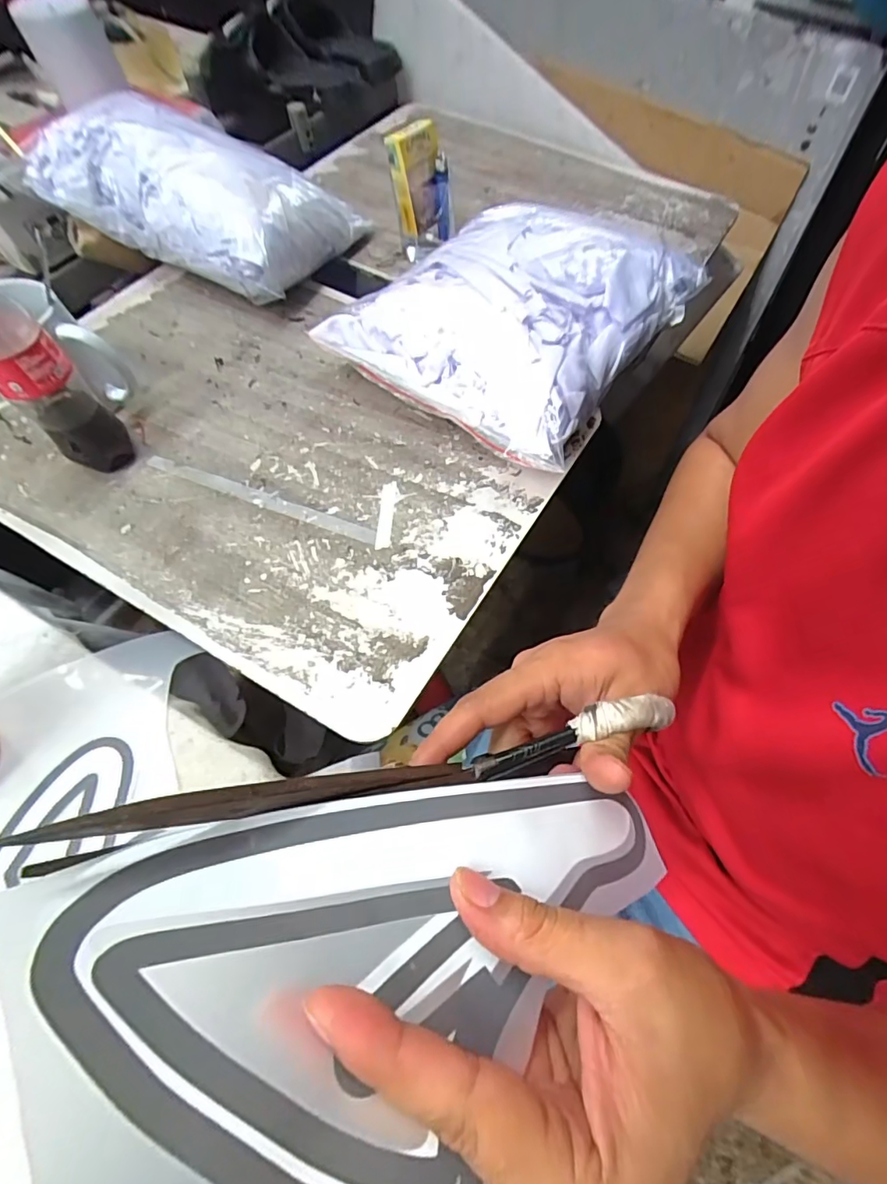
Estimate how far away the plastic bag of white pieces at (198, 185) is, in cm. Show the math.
Edges: (48, 125), (326, 264)
Actual size: about 34.6 cm
Apparent size = sqrt((326 - 48)^2 + (264 - 125)^2) = 311 px
Focal length: about 530 px
Distance from the camera = focal length * actual size / apparent size = 530 * 34.6 / 311 = 59.0 cm
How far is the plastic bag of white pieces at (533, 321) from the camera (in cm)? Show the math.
Edges: (331, 315), (564, 468)
Actual size: about 29.6 cm
Apparent size = sqrt((564 - 331)^2 + (468 - 315)^2) = 279 px
Distance from the camera = focal length * actual size / apparent size = 530 * 29.6 / 279 = 56.2 cm
